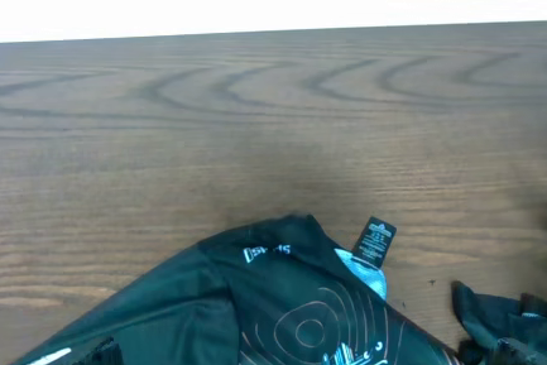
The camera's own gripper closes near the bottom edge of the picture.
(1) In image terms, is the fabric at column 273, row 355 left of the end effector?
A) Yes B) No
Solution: A
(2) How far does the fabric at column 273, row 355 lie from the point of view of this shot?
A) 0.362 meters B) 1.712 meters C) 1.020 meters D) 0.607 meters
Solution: A
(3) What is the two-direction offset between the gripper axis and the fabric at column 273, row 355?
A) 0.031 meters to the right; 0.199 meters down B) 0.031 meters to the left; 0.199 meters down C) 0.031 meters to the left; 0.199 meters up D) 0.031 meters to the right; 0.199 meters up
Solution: B
